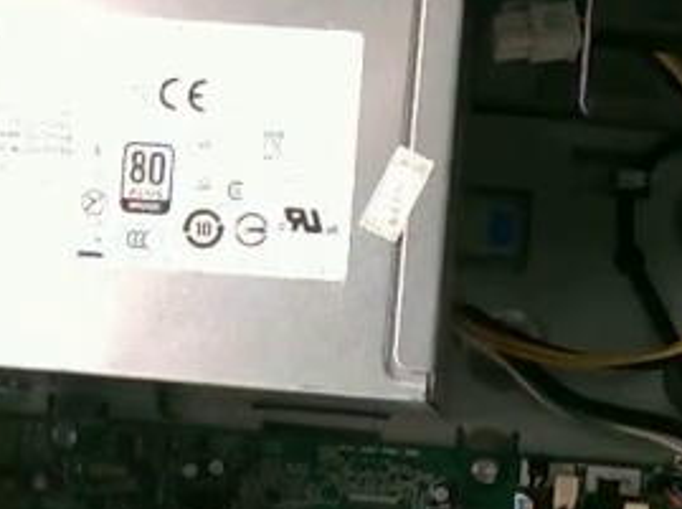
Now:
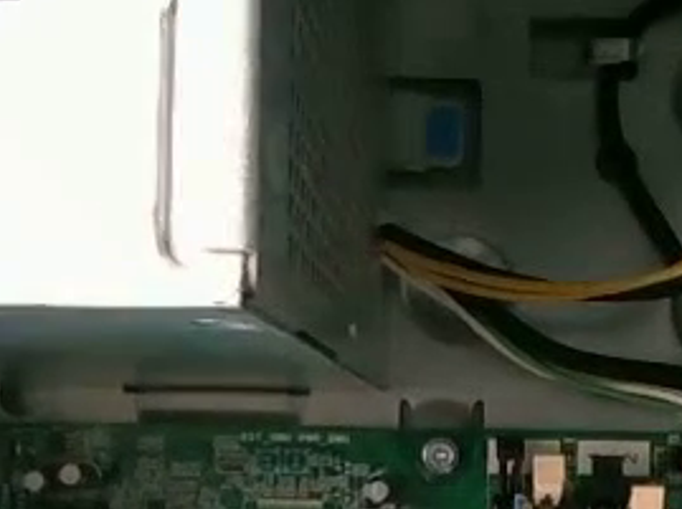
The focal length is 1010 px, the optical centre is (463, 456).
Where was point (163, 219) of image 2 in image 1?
[387, 353]
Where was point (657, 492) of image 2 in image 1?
[644, 508]
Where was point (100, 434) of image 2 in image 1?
[236, 438]
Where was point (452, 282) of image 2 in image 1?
[505, 347]
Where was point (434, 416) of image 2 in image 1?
[482, 441]
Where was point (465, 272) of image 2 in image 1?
[516, 341]
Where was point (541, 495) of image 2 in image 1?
[559, 505]
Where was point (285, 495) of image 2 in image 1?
[369, 492]
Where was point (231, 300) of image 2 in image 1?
[422, 399]
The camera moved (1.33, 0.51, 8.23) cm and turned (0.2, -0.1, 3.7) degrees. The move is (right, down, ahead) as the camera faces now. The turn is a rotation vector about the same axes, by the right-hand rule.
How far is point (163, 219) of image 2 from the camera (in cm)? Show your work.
Match in image 1: (387, 353)
Lens distortion: small
Corrected for the turn = (387, 353) rotated by (-0.2, 0.1, -3.7) degrees = (382, 362)
Parallax in x = 382 - 163 = 219 px
Pixels from centre = 382 - 463 = -81 px
Depth = (focal length × move right - pixels from centre × move ahead) / parallax = (1010 × 1.33 - (-81) × 8.23) / 219 = (1343.3 - (-666.63)) / 219 = 2009.93 / 219 = 9.2 cm
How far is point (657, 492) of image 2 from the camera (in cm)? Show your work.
Match in image 1: (644, 508)
Lens distortion: small
Corrected for the turn = (644, 508) rotated by (-0.2, 0.1, -3.7) degrees = (649, 500)
Parallax in x = 649 - 657 = -8 px, too small to triangulate
Depth ≈ 21.2 cm
